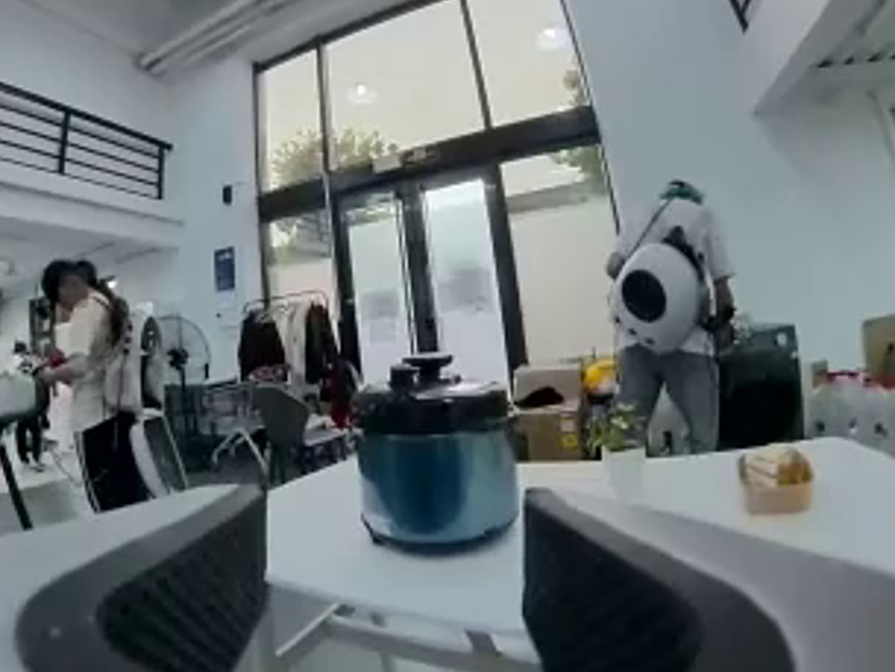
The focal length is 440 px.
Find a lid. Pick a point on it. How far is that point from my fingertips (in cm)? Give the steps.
Where the fingertips would meet: pixel (359, 487), depth ≈ 10.7 cm
Lid: pixel (426, 403), depth ≈ 58.4 cm
Ahead = object depth - fingertip depth = 58.4 - 10.7 = 47.7 cm
Right of the fingertips ≈ 6.1 cm
Down from the fingertips ≈ 11.5 cm
Straight-line distance = sqrt(ahead^2 + right^2 + down^2) = sqrt(47.7^2 + 6.1^2 + 11.5^2) = 49.4 cm
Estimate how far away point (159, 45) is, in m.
5.20
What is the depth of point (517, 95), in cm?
383.8
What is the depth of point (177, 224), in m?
5.16
